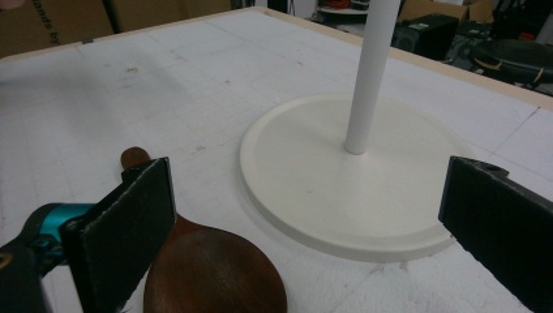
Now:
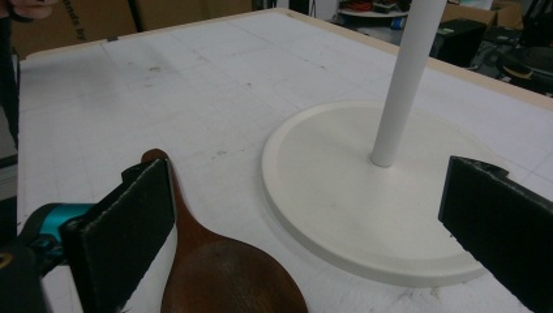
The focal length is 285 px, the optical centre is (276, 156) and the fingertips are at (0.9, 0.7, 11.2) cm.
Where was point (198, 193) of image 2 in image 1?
[179, 187]
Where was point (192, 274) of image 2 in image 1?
[173, 262]
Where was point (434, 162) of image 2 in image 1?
[405, 148]
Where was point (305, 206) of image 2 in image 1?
[282, 194]
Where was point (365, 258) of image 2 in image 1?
[339, 238]
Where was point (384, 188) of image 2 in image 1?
[356, 173]
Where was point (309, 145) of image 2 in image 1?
[286, 137]
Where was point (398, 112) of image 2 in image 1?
[366, 102]
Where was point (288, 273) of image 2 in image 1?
[267, 256]
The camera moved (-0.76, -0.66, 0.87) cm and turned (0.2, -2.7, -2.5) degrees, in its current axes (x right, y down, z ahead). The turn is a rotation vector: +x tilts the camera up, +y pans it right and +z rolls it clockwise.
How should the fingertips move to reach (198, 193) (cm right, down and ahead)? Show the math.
In image 1: (179, 187)
Lens distortion: small
Corrected for the turn = (179, 187) rotated by (-0.2, 2.7, 2.5) degrees = (192, 184)
Parallax in y = 184 - 193 = -9 px, too small to triangulate
Depth ≈ 23.1 cm
Right of the camera = (x - centre x) * depth / focal length = (198 - 276) * 23.1 / 285 = -6.3 cm
Down from the camera = (y - centre y) * depth / focal length = (193 - 156) * 23.1 / 285 = 3.0 cm
Offset = (right, down, depth) - fingertips = (-6.3, 3.0, 23.1) - (0.9, 0.7, 11.2) = (-7.2, 2.3, 11.9) cm
Between the fingers? no
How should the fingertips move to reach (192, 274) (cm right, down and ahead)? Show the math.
In image 1: (173, 262)
Lens distortion: small
Corrected for the turn = (173, 262) rotated by (-0.2, 2.7, 2.5) degrees = (183, 257)
Parallax in y = 257 - 274 = -17 px
Pixels from centre = 257 - 156 = 101 px
Depth = (focal length * move down - pixels from centre * move ahead) / parallax = (285 * (-0.66) - 101 * 0.87) / (-17) = (-188.1 - 87.87) / (-17) = -275.97 / (-17) = 16.2 cm
Right of the camera = (x - centre x) * depth / focal length = (192 - 276) * 16.2 / 285 = -4.8 cm
Down from the camera = (y - centre y) * depth / focal length = (274 - 156) * 16.2 / 285 = 6.7 cm
Offset = (right, down, depth) - fingertips = (-4.8, 6.7, 16.2) - (0.9, 0.7, 11.2) = (-5.7, 6.0, 5.0) cm
Between the fingers? no
